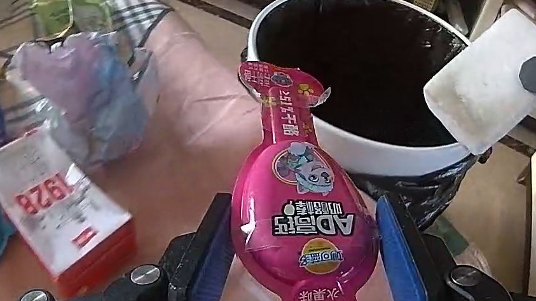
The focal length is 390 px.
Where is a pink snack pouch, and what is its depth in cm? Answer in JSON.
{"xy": [302, 220], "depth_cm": 10.5}
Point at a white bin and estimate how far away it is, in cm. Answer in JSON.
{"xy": [386, 160], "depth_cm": 22.8}
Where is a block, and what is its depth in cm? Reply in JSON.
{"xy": [491, 82], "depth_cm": 19.5}
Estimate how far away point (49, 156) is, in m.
0.171
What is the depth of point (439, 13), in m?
1.182
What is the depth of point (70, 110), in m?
0.177
